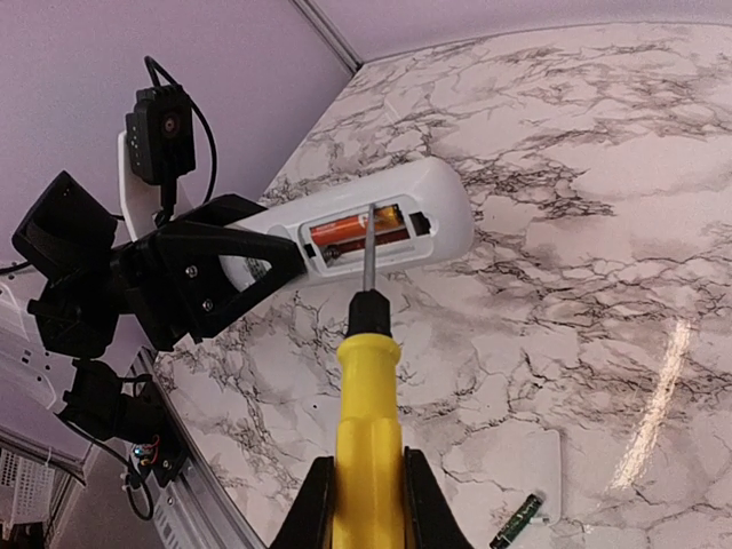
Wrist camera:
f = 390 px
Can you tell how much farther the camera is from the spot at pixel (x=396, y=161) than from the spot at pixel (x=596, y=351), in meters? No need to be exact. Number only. 0.25
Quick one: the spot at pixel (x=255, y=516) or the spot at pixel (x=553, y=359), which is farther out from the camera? spot at pixel (x=255, y=516)
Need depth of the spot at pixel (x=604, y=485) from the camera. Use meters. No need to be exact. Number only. 0.18
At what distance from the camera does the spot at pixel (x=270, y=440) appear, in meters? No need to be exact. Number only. 0.35
